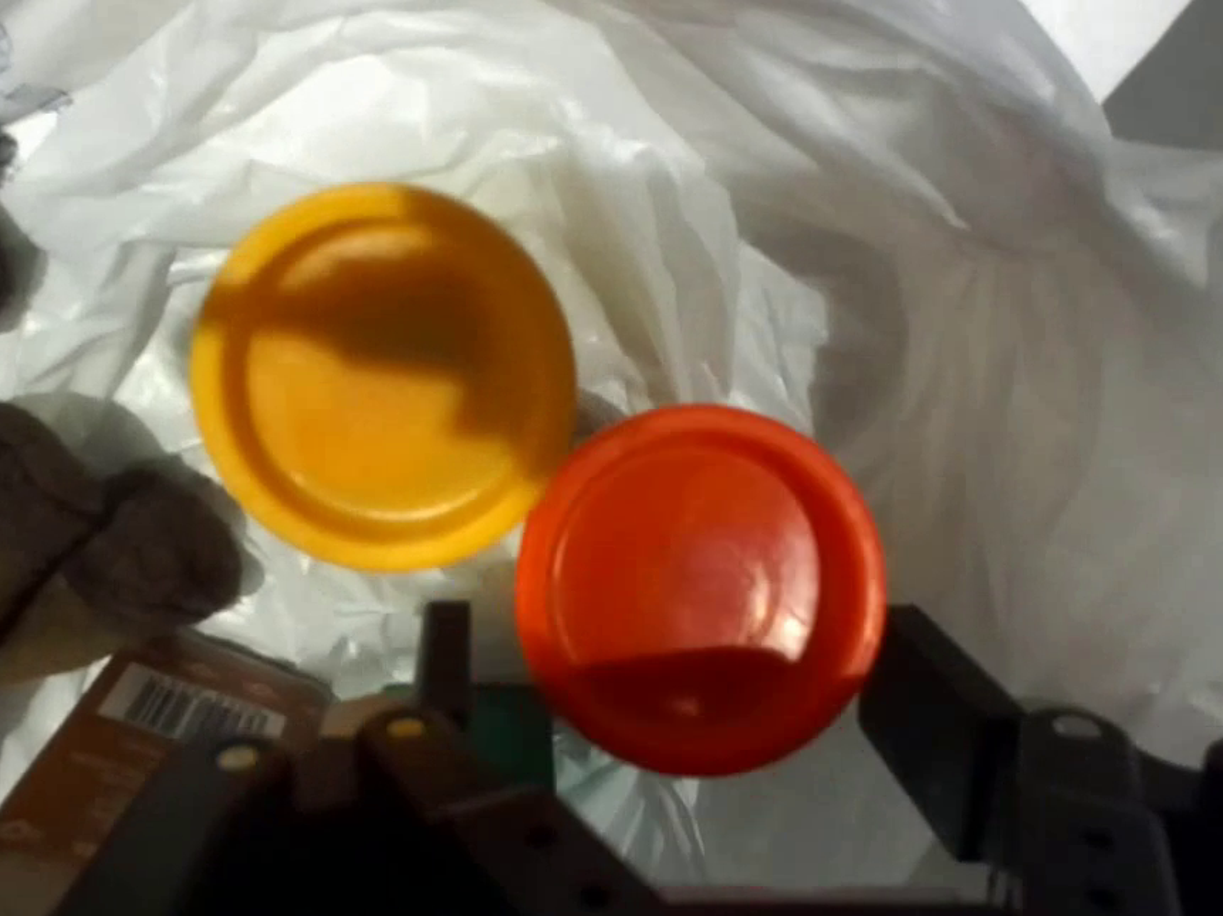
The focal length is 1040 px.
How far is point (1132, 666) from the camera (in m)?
0.134
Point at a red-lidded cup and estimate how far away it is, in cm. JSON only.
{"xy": [698, 568], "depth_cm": 14.7}
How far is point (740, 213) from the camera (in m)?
0.166
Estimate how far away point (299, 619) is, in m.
0.204
